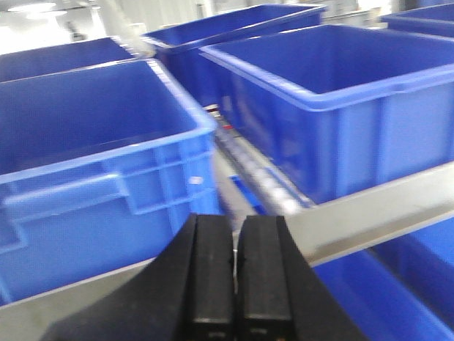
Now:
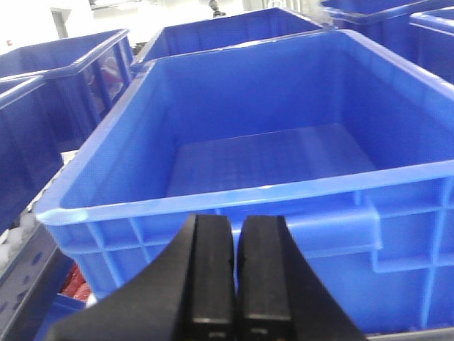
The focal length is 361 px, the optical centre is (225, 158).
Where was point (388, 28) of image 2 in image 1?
[190, 57]
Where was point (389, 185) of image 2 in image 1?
[122, 155]
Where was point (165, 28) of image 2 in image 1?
[2, 56]
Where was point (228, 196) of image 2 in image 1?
[18, 175]
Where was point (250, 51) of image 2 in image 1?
[76, 76]
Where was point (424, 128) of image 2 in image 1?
[181, 126]
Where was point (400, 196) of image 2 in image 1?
[134, 162]
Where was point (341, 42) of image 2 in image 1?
[144, 68]
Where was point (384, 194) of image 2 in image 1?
[123, 162]
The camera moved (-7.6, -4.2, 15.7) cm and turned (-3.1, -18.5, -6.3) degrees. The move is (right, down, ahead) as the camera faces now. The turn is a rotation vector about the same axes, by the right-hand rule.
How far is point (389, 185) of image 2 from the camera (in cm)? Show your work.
Same point in image 1: (122, 155)
Lens distortion: small
With the camera's turn undone = (122, 155) rotated by (3.1, 18.5, 6.3) degrees = (243, 131)
Parallax in x = 243 - 389 = -146 px
Pixels from centre = 243 - 225 = 18 px
Depth = (focal length * move right - pixels from centre * move ahead) / parallax = (361 * (-7.6) - 18 * 15.7) / (-146) = (-2743.6 - 282.6) / (-146) = -3026.2 / (-146) = 20.7 cm
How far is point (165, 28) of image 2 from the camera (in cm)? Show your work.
Same point in image 1: (2, 56)
Lens distortion: small
With the camera's turn undone = (2, 56) rotated by (3.1, 18.5, 6.3) degrees = (149, 33)
Parallax in x = 149 - 165 = -16 px
Pixels from centre = 149 - 225 = -76 px
Depth = (focal length * move right - pixels from centre * move ahead) / parallax = (361 * (-7.6) - (-76) * 15.7) / (-16) = (-2743.6 - (-1193.2)) / (-16) = -1550.4 / (-16) = 96.9 cm
